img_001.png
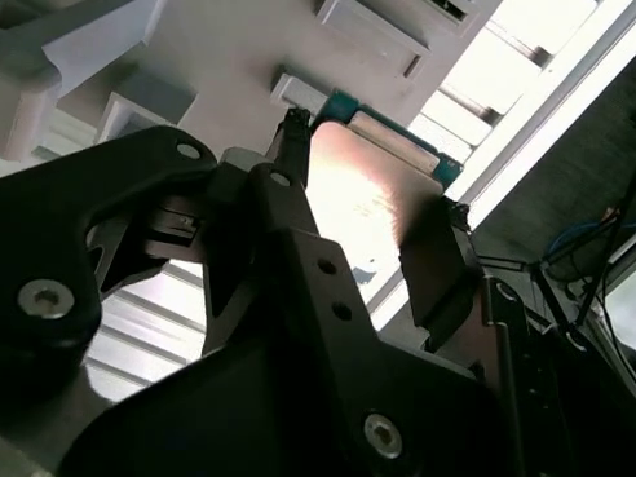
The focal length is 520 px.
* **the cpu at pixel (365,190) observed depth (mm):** 148
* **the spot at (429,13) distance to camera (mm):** 247
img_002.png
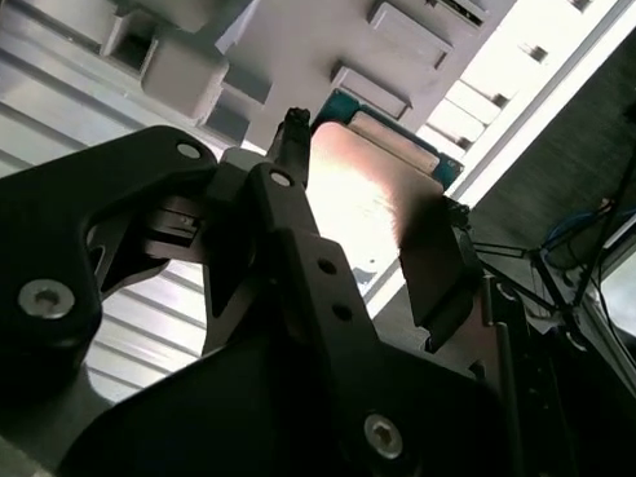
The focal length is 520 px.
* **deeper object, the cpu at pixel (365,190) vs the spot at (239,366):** cpu at pixel (365,190)
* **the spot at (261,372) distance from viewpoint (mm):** 73
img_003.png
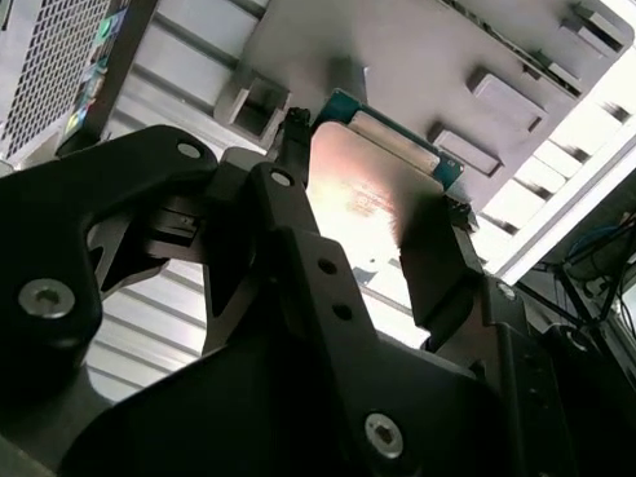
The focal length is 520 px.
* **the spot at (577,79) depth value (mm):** 332
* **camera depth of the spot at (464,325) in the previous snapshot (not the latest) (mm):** 116
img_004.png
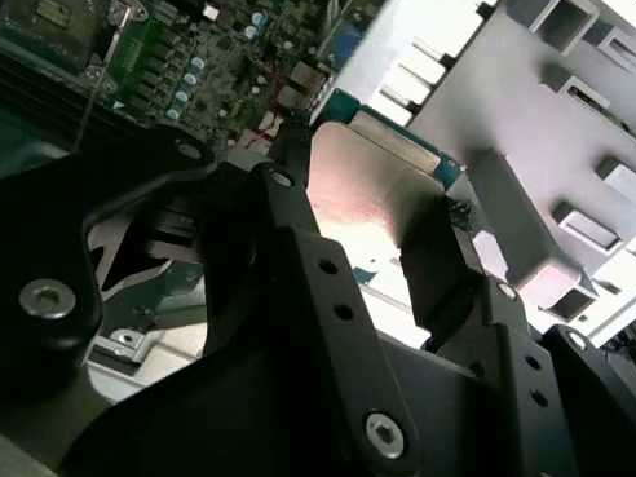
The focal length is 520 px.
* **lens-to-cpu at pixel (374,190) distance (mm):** 146
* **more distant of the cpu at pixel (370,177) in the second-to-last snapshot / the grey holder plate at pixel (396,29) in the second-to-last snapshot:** grey holder plate
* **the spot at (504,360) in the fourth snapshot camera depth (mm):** 90
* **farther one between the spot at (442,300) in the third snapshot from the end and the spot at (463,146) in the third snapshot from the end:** spot at (463,146) in the third snapshot from the end
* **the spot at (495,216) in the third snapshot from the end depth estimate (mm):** 1415
